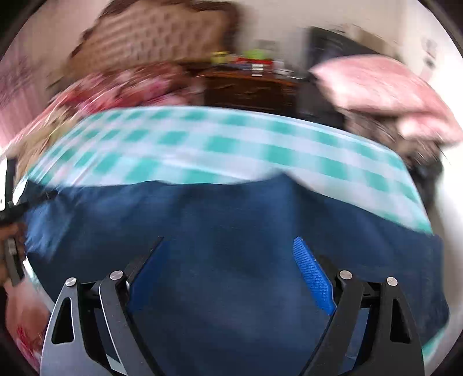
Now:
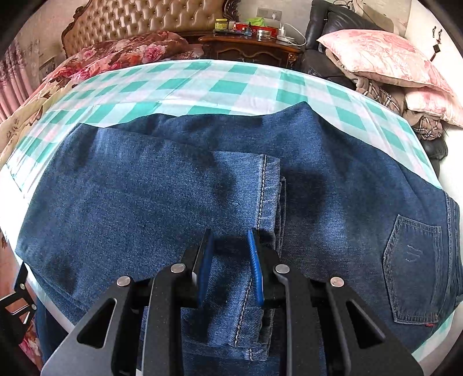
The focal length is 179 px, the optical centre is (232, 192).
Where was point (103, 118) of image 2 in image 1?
[109, 169]
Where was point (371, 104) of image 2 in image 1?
[361, 144]
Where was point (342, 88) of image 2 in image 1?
[332, 131]
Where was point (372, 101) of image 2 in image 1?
[362, 139]
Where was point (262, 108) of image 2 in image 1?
[248, 170]
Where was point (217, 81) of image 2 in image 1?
[211, 137]
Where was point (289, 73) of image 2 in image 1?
[280, 120]
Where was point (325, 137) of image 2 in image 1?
[298, 205]
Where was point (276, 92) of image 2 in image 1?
[264, 149]
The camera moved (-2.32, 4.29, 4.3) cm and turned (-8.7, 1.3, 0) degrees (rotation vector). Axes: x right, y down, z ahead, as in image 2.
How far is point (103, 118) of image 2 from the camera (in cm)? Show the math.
Same point in image 1: (109, 169)
Lens distortion: too large to triangulate
Depth: about 23.1 cm
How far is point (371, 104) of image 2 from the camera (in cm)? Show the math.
Same point in image 1: (361, 144)
Lens distortion: too large to triangulate
Depth: about 30.4 cm
